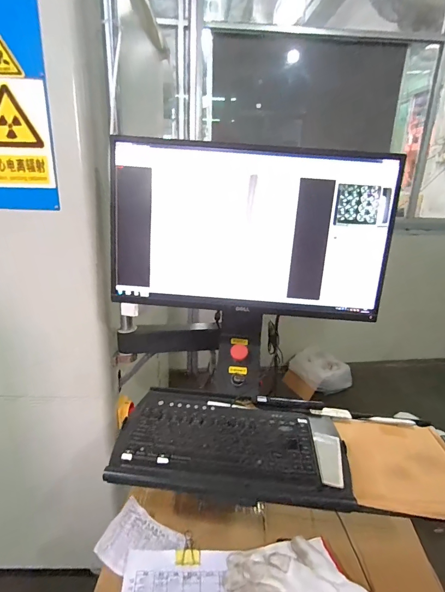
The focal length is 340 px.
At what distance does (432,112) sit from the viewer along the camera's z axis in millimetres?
1702

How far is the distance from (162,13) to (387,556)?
2.25 m

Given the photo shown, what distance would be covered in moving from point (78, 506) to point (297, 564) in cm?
76.7

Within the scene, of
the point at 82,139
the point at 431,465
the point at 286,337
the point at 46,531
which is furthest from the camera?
the point at 286,337

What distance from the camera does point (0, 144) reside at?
2.156 ft

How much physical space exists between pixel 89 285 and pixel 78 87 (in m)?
0.40

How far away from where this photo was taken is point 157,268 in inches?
27.02

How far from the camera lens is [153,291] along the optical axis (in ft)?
2.27

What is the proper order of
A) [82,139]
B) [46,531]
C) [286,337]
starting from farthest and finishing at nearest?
[286,337]
[46,531]
[82,139]

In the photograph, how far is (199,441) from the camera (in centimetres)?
56.5

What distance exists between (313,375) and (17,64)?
184.3cm

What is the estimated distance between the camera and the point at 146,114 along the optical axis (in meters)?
1.42

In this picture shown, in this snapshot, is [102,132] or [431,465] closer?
[431,465]

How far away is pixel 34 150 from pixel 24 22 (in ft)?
0.70

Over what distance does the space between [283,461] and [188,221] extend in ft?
1.52

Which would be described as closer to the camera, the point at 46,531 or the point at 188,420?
the point at 188,420

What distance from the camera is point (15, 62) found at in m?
0.61

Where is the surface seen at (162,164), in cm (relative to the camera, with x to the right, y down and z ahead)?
(-11.3, -24.9, 63.2)

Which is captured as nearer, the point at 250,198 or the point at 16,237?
the point at 250,198

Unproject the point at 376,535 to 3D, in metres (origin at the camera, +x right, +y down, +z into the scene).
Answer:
(0.275, 0.427, 0.616)

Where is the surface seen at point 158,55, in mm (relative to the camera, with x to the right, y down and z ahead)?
(-264, -994, 1371)

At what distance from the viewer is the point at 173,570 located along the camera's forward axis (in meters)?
0.57

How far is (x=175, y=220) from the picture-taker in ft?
2.21
